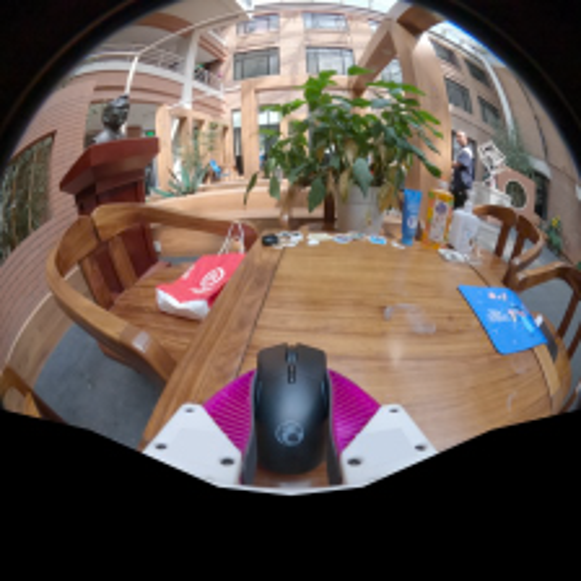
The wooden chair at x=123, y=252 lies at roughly 70 cm from the camera.
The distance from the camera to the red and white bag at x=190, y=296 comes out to 58 cm.
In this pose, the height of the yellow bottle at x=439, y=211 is 17 cm.
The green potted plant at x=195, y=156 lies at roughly 480 cm from the camera.
